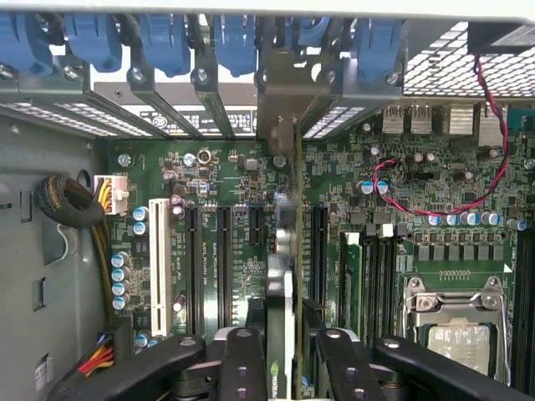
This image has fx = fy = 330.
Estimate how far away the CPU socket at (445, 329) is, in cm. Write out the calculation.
True size ≈ 7.3 cm
Edges: (401, 329), (506, 330)
Size in the image = sqrt((506 - 401)^2 + (330 - 329)^2) = 105 px
Distance from the camera = focal length * true size / size in the image = 330 * 7.3 / 105 = 22.9 cm
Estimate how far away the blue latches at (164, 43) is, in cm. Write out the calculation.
True size ≈ 1.1 cm
Edges: (143, 48), (184, 40)
Size in the image = sqrt((184 - 143)^2 + (48 - 40)^2) = 42 px
Distance from the camera = focal length * true size / size in the image = 330 * 1.1 / 42 = 8.6 cm
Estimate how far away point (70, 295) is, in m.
0.181
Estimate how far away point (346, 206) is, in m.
0.218
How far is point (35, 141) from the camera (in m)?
0.151
